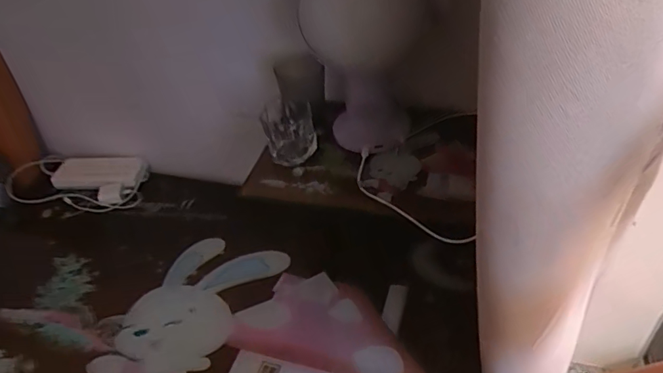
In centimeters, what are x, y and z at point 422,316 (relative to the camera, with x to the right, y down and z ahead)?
(14.3, 20.5, 80.5)

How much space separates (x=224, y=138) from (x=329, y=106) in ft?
0.743

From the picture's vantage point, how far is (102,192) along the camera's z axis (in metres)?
1.007

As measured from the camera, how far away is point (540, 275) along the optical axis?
388mm

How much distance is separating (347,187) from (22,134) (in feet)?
2.425

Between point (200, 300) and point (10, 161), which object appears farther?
point (10, 161)

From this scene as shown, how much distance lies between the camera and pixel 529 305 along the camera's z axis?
0.408 metres

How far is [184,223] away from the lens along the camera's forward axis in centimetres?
97.0

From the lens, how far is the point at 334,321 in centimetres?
78.5

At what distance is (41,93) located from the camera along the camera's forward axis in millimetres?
993

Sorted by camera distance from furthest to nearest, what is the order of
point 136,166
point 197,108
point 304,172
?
point 136,166, point 197,108, point 304,172

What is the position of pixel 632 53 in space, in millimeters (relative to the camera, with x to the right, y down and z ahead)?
(166, -73, 282)

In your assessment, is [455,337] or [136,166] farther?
[136,166]

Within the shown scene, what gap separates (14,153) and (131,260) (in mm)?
377

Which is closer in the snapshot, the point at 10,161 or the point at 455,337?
the point at 455,337

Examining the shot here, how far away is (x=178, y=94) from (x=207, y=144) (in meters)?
0.128

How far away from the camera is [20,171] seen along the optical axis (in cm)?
107.5

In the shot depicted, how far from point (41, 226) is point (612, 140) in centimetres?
104.4

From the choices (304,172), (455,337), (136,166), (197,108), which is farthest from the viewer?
(136,166)

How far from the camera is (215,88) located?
0.841 m

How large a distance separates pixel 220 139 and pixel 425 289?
0.464 m

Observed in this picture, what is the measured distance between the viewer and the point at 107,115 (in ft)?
3.289

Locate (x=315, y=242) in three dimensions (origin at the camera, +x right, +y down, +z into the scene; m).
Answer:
(-0.026, 0.092, 0.834)
